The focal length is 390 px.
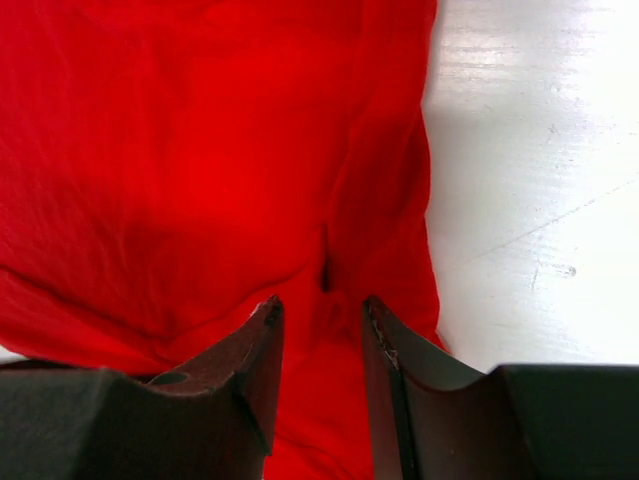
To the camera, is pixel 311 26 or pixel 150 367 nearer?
pixel 311 26

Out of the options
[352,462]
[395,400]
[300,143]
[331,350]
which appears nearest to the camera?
[395,400]

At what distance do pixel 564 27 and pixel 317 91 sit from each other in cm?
8.5

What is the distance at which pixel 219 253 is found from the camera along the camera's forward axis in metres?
0.22

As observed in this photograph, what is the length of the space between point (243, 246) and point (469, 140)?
0.13 m

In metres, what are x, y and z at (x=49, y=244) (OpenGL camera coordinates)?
(-0.213, -0.001, -0.300)

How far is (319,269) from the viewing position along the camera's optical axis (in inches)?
7.38

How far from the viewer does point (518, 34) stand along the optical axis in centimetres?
12.3

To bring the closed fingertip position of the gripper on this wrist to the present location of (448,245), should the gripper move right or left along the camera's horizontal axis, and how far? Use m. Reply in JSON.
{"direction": "right", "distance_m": 0.054}

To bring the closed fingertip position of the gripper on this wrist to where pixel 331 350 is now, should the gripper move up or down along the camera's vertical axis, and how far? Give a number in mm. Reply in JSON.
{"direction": "down", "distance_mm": 35}

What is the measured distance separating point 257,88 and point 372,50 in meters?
0.06

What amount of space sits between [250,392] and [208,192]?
0.15m

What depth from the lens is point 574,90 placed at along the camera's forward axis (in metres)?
0.12

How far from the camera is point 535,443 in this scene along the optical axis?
32 millimetres

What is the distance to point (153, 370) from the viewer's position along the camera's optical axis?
30.4cm

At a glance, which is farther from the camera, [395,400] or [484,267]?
[484,267]

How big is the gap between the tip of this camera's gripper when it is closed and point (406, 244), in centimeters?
4.4

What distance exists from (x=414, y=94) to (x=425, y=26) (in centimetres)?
2.1

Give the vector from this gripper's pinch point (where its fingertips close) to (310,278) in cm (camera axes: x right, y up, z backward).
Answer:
(-0.5, 0.6, -4.3)

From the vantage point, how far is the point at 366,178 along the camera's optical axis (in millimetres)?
153

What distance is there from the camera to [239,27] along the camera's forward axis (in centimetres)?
15.8

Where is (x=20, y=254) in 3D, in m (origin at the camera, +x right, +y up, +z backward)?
(-0.256, -0.010, -0.327)

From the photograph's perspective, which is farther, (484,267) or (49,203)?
(49,203)

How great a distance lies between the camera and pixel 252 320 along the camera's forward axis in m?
0.12

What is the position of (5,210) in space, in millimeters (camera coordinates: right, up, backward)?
(-252, 25, -306)

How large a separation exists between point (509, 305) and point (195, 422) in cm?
15.0

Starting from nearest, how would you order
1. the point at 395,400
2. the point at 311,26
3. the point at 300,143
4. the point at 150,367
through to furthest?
the point at 395,400 < the point at 311,26 < the point at 300,143 < the point at 150,367
